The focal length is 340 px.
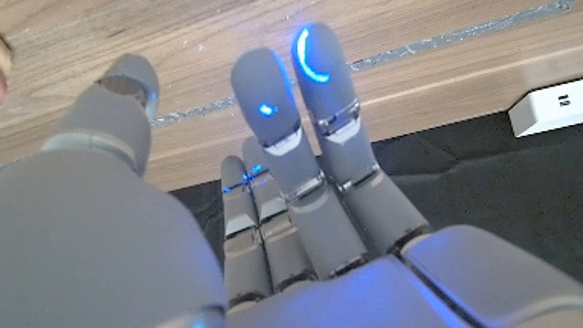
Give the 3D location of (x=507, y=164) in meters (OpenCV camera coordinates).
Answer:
(0.342, 0.003, 0.550)

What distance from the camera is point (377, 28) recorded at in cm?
30.4

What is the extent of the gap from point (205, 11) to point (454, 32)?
22.7 cm

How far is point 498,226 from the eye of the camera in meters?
0.524

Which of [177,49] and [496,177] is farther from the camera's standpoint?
[496,177]

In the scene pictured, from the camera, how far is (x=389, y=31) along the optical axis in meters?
0.311

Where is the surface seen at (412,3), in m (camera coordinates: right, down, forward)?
(0.094, -0.113, 0.283)

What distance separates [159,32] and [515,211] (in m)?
0.538

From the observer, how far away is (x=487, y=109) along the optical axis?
54.0 centimetres

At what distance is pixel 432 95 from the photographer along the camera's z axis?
0.454 m

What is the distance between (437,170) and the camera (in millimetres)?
567

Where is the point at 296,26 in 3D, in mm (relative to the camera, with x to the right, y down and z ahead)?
(4, -97, 282)

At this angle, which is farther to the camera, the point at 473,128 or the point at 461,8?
the point at 473,128

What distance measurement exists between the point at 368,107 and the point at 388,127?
0.324ft

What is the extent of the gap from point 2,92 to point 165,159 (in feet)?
0.841

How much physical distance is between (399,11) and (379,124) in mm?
240

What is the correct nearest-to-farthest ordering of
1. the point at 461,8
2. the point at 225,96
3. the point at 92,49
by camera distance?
1. the point at 92,49
2. the point at 461,8
3. the point at 225,96

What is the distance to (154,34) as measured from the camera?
26.0cm

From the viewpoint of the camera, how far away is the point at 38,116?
0.327m

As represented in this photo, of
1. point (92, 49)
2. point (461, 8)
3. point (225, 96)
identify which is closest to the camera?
point (92, 49)

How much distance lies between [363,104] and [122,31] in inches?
11.20

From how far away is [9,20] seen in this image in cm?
22.3

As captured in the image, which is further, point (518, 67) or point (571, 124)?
point (571, 124)
